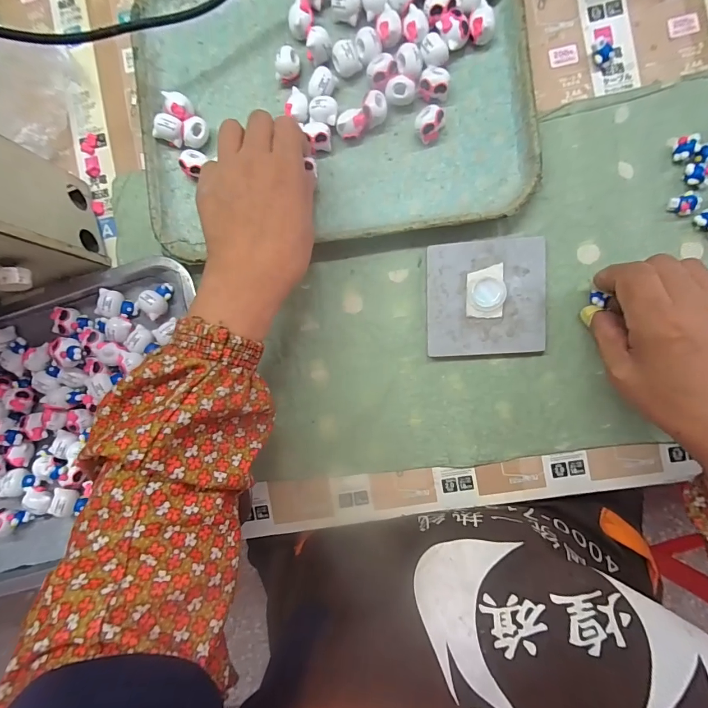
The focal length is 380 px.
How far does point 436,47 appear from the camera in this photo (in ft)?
1.02

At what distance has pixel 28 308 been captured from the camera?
0.36m

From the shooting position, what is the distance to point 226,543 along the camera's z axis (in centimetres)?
24.9

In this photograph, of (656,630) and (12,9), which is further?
(12,9)

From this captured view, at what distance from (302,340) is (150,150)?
0.22 metres

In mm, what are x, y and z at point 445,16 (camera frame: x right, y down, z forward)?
(75, -277, 308)

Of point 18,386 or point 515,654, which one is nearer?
point 515,654

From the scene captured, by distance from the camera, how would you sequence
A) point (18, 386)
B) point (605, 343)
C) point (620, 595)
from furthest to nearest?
point (18, 386) → point (605, 343) → point (620, 595)

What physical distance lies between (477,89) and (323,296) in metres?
0.22

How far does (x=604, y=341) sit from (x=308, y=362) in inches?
9.59

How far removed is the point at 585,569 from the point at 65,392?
445 mm

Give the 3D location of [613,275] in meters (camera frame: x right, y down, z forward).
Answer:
(0.188, -0.057, 0.272)

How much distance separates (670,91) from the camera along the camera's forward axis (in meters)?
0.31

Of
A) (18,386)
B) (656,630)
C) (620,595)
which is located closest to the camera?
(656,630)

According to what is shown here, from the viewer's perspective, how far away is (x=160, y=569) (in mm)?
219

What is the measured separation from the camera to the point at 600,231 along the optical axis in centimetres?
32.2

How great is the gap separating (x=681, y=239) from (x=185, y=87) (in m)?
0.46

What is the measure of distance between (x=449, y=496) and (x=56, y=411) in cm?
37.1

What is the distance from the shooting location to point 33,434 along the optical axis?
14.08 inches

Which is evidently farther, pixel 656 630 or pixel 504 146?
pixel 504 146

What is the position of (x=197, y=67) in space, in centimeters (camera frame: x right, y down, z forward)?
(-14.5, -26.7, 35.0)

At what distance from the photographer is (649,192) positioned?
316mm

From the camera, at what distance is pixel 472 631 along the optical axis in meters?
0.22
